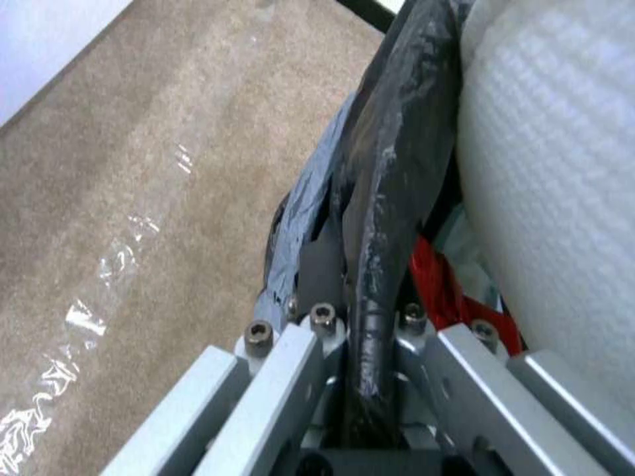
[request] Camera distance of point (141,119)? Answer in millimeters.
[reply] 564
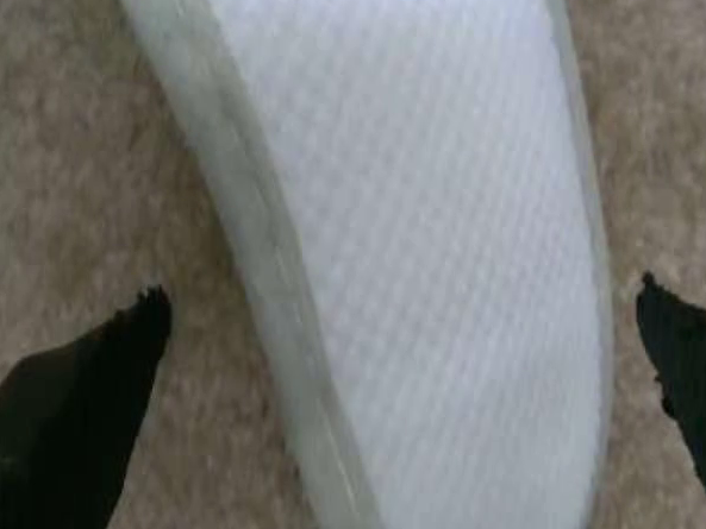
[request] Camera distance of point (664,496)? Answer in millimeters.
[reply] 155
